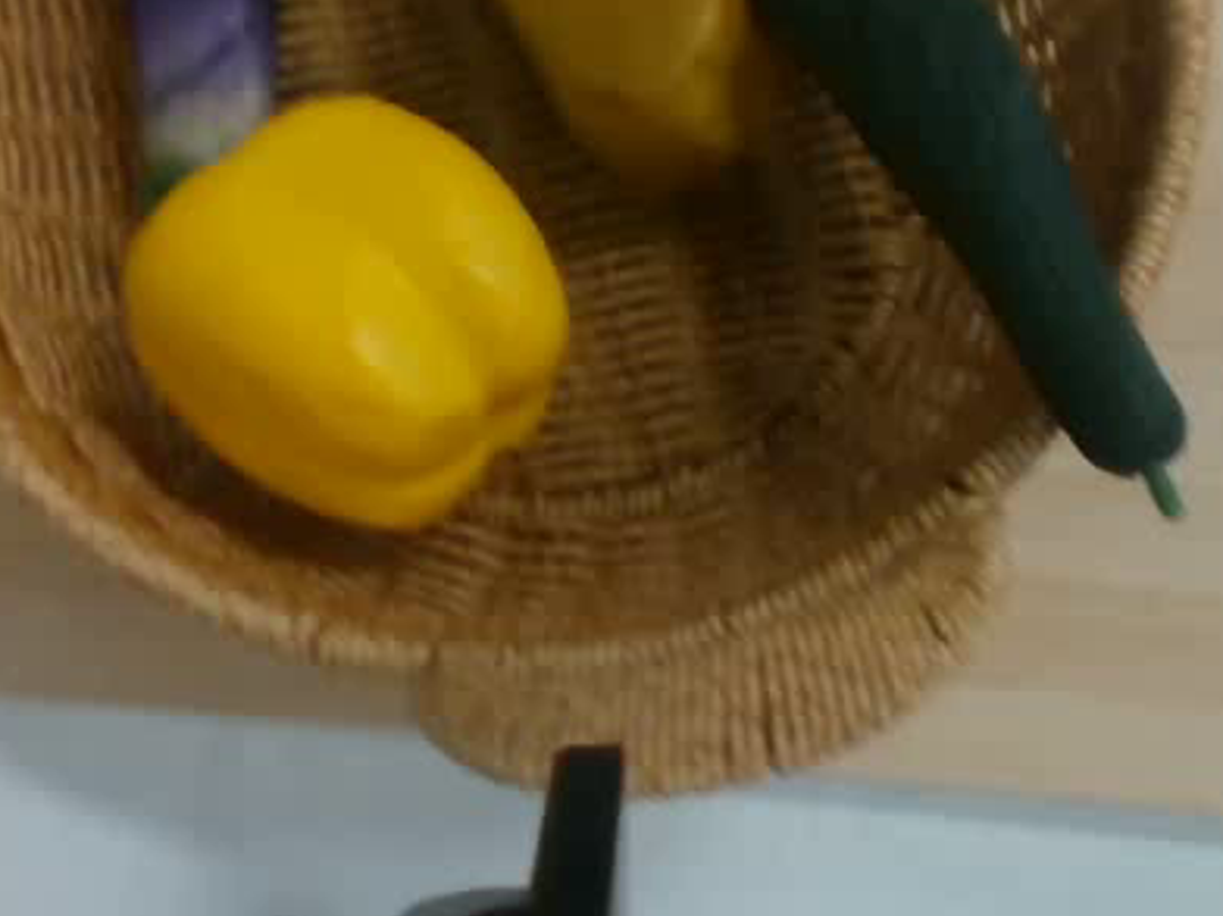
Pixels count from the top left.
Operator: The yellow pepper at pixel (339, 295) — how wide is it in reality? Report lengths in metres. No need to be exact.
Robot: Somewhere near 0.08 m.
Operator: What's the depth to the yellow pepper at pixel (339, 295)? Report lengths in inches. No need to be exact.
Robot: Approximately 14 in.
